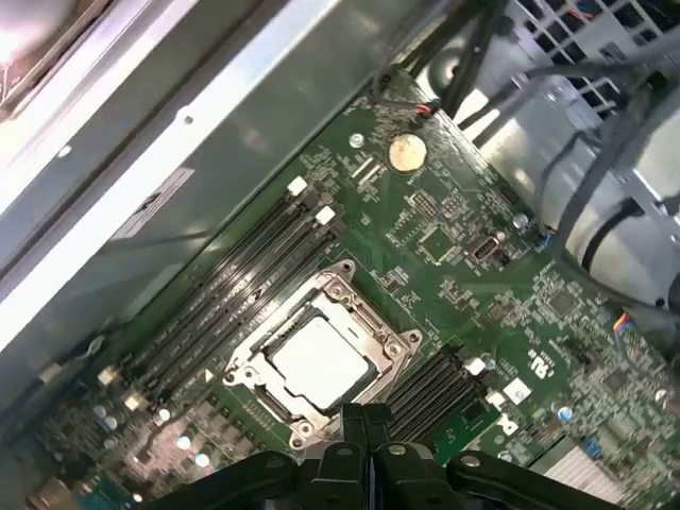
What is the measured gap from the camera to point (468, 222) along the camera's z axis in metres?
0.237

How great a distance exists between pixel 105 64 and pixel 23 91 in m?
0.052

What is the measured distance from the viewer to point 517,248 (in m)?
0.239

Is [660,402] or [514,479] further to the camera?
[660,402]

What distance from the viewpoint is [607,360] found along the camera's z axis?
0.808 feet

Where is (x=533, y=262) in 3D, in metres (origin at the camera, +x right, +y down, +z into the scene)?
(0.112, 0.001, 0.240)

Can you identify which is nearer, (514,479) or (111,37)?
(514,479)

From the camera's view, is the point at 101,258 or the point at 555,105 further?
the point at 555,105

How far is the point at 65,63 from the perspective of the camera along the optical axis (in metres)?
0.250

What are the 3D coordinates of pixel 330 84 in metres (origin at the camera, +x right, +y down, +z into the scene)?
(-0.003, -0.073, 0.174)

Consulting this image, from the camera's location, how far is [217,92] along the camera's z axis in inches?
3.29

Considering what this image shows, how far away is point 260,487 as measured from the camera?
3.76 inches

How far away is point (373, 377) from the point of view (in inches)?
9.51

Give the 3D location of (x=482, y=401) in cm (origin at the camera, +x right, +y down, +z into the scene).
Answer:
(8.5, 8.3, 24.8)

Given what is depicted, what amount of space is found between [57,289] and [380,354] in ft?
0.585

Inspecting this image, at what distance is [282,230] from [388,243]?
60 millimetres

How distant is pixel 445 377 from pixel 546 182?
0.129 meters

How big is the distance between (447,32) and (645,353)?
22.0 cm

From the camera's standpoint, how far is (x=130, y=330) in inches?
9.65

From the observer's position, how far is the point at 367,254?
23.9 centimetres

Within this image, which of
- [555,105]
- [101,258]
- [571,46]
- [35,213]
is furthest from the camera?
[555,105]

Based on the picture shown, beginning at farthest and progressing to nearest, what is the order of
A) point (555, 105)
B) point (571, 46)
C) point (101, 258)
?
1. point (555, 105)
2. point (571, 46)
3. point (101, 258)

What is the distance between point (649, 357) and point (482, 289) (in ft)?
0.357
